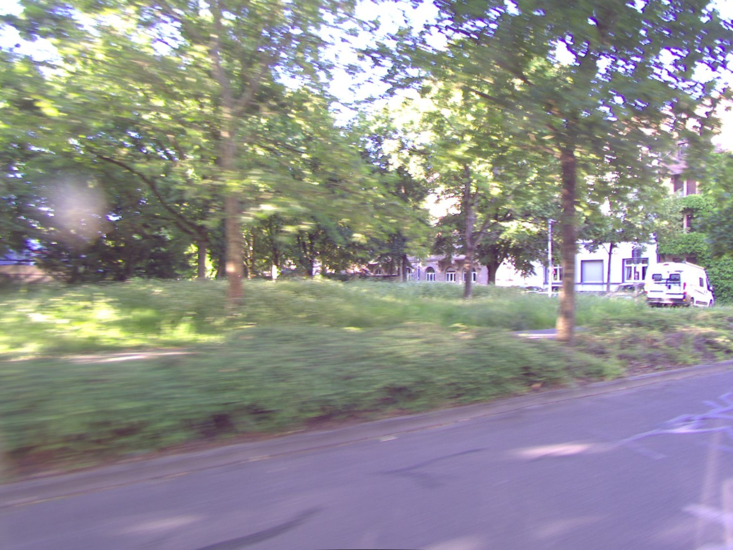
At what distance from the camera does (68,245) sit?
21606 millimetres

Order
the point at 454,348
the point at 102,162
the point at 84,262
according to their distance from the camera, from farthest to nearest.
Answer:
the point at 84,262 → the point at 102,162 → the point at 454,348

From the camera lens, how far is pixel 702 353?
29.5ft

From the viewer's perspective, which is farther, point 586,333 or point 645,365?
point 586,333

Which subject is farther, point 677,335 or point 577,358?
point 677,335

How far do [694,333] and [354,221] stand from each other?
7632 millimetres

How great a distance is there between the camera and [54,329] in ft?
29.2

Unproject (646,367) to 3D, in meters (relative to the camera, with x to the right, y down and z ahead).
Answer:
(4.84, 1.54, 7.73)

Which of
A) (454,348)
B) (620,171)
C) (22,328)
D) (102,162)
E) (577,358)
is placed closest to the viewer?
(454,348)

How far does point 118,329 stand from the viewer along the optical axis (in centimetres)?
924

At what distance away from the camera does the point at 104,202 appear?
22.0 metres

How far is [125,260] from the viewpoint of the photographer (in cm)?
2453

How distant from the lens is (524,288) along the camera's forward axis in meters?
18.8

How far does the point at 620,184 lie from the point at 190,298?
32.6 ft

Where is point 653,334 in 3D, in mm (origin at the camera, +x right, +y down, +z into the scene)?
(5895, 1172, 9163)

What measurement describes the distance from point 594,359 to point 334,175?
7831 mm

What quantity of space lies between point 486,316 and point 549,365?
6.83m

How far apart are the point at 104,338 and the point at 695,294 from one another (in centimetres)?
2862

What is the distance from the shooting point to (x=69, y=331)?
8504 millimetres

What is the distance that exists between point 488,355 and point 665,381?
348cm

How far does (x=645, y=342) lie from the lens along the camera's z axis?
911 centimetres

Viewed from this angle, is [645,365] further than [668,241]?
No

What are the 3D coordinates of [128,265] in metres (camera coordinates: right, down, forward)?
(-11.70, -0.46, 22.34)
